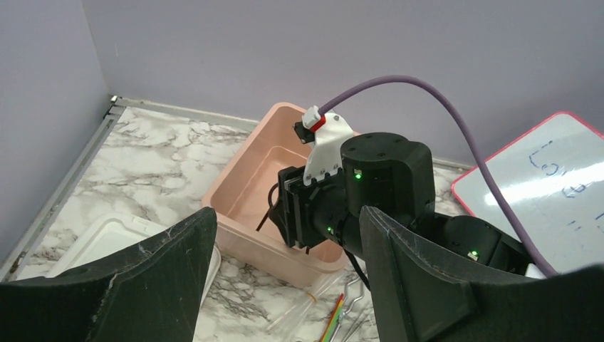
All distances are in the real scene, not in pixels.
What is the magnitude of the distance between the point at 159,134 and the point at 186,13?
24.7 centimetres

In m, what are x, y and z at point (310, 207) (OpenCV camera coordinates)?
(0.006, 0.036, 0.337)

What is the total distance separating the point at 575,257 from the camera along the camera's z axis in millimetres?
591

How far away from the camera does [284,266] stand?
45.1cm

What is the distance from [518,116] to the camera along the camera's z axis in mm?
735

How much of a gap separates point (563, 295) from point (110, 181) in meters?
0.65

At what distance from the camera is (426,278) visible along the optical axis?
0.241ft

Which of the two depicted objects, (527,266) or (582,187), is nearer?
(527,266)

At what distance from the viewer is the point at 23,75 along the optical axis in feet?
1.49

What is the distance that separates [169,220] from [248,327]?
226 mm

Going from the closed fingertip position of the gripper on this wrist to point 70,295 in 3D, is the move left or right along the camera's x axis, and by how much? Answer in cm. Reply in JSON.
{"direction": "left", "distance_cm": 3.4}

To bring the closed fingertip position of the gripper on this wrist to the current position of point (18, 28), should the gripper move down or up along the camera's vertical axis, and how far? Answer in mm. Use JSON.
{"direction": "up", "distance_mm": 224}

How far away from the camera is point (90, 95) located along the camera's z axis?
0.63 m

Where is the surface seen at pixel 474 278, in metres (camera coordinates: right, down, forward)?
(0.035, 0.022, 0.063)

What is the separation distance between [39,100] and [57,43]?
4.03 inches

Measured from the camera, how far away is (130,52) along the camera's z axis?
2.074 ft

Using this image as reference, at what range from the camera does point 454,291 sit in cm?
6.0

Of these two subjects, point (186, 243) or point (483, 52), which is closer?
point (186, 243)

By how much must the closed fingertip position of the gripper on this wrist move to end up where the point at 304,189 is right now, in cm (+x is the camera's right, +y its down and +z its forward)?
(0.7, -0.2, 18.5)

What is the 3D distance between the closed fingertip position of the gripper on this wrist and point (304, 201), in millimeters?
190

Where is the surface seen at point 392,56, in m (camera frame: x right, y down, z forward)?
(0.179, -0.241, 0.627)

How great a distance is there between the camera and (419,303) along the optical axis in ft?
0.26

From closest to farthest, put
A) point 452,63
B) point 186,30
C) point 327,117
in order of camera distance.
point 327,117
point 186,30
point 452,63

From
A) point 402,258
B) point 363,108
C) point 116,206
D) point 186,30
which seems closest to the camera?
point 402,258

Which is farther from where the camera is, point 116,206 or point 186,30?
point 186,30

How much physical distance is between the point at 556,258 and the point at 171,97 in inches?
34.95

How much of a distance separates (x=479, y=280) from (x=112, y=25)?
736 millimetres
